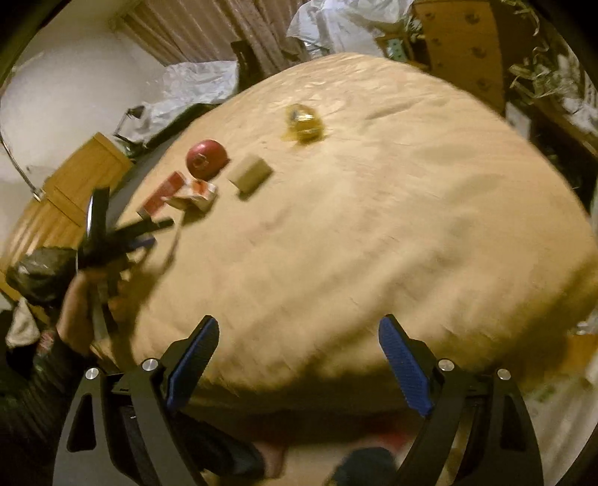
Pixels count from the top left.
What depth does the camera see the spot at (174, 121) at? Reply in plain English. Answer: That's 138.1 cm.
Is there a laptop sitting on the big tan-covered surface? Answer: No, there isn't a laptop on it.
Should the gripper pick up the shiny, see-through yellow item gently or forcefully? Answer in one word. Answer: Gently
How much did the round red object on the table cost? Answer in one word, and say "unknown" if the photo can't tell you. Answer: Unknown
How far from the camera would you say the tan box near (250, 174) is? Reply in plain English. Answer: Looks like 27.4 cm.
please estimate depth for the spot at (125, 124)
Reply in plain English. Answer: I'd estimate 137.0 cm.
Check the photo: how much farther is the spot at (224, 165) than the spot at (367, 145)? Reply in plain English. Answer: 15.2 cm more distance.
